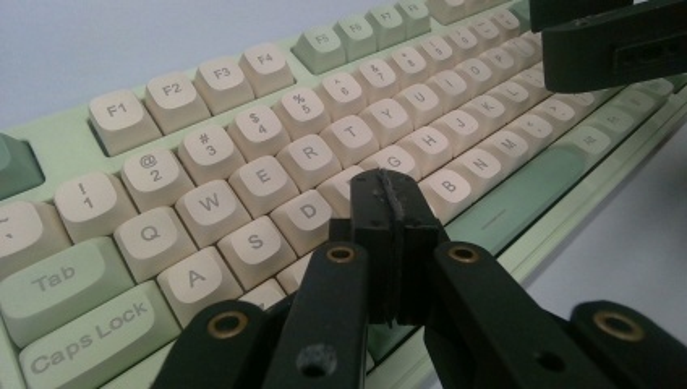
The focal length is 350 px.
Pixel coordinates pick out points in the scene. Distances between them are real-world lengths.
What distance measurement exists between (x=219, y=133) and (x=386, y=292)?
7.9 cm

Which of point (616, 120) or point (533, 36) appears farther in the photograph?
point (533, 36)

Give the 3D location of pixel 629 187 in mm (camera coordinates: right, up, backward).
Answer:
(144, 4, -176)

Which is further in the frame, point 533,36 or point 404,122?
point 533,36

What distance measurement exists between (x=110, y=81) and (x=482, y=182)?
0.600ft

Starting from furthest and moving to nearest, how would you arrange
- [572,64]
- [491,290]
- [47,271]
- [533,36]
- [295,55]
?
[533,36], [295,55], [572,64], [47,271], [491,290]

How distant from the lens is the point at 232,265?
102 mm

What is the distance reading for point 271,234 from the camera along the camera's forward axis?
4.15 inches

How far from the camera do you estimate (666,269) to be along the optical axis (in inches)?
5.95

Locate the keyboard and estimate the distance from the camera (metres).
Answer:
(260,138), 0.122 metres

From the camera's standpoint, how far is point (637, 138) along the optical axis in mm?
164

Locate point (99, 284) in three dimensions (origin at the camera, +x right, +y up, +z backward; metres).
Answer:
(-0.064, -0.023, -0.091)

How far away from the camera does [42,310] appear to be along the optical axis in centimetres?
8.6

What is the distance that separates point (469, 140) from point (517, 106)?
0.117ft

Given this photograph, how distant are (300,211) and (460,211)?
0.057 meters

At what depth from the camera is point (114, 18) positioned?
20.6 centimetres

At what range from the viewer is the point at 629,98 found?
17.2cm

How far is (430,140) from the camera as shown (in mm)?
136
